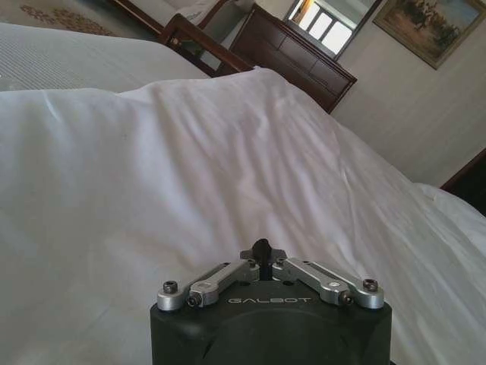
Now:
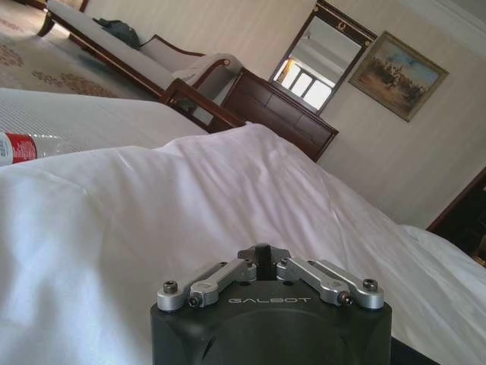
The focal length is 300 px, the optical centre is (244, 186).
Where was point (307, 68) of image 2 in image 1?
[327, 7]
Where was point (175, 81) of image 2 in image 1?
[175, 17]
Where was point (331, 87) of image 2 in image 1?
[352, 29]
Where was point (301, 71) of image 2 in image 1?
[321, 10]
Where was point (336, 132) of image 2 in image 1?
[355, 80]
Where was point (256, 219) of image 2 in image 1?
[243, 183]
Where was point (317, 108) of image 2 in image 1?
[335, 52]
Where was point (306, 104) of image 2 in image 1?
[323, 48]
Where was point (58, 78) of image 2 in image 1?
[50, 14]
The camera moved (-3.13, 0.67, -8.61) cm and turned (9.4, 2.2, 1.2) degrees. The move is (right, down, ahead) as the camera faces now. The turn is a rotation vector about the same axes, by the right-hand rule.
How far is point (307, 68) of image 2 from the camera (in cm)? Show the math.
Same point in image 1: (327, 7)
Lens distortion: small
With the camera's turn undone = (327, 7) rotated by (-9.4, -2.2, -1.2) degrees = (306, 68)
Parallax in x = 306 - 307 = -1 px, too small to triangulate
Depth by eye ≈ 333.0 cm
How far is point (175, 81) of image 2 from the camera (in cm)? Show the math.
Same point in image 1: (175, 17)
Lens distortion: small
With the camera's turn undone = (175, 17) rotated by (-9.4, -2.2, -1.2) degrees = (165, 77)
Parallax in x = 165 - 175 = -10 px
Pixels from centre = 165 - 244 = -79 px
Depth = (focal length · move right - pixels from centre · move ahead) / parallax = (300 · (-3.13) - (-79) · (-8.61)) / (-10) = (-939 - 680.19) / (-10) = -1619.19 / (-10) = 161.9 cm
